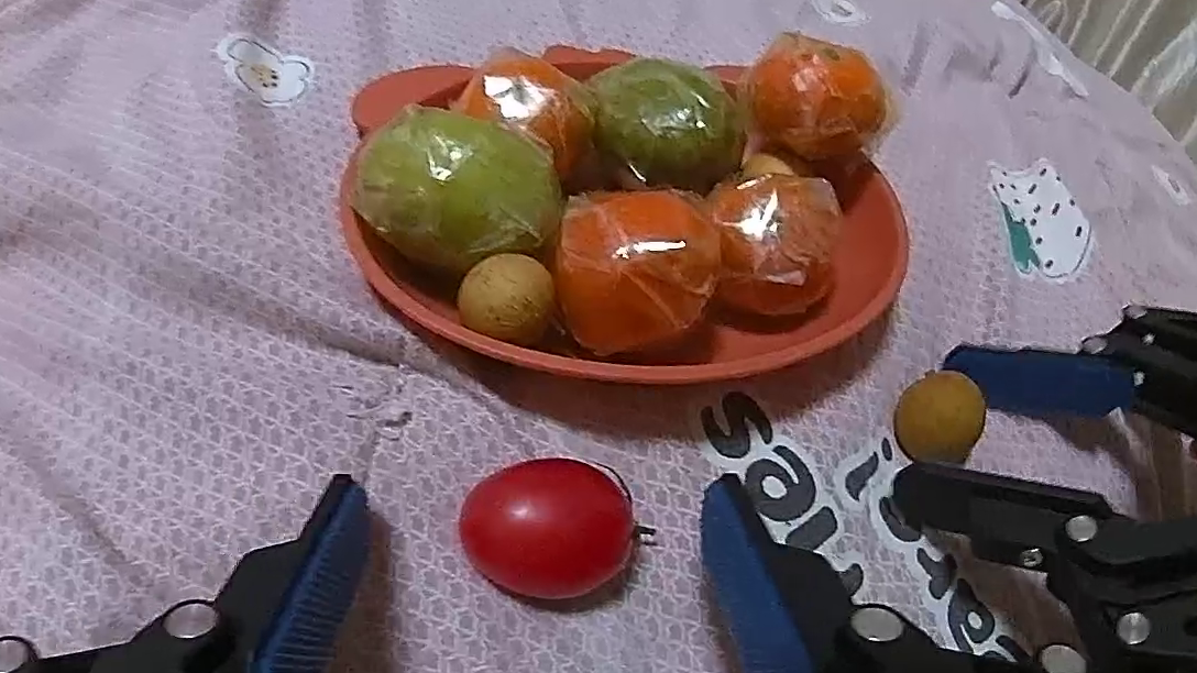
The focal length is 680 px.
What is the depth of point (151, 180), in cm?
16.6
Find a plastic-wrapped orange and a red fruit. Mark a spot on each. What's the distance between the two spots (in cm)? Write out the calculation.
Plastic-wrapped orange: pixel (638, 256), depth ≈ 14.0 cm
Red fruit: pixel (546, 529), depth ≈ 11.9 cm
Offset across the image ≈ 5.5 cm
Depth offset = 14.0 - 11.9 = 2.1 cm
Total distance = √(offset across the image² + depth offset²) = √(5.5² + 2.1²) = 5.9 cm
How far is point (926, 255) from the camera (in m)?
0.191
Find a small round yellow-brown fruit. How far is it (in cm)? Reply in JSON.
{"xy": [937, 420], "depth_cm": 15.0}
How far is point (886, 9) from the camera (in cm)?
29.5
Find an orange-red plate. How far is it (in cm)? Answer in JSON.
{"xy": [858, 252], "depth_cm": 17.7}
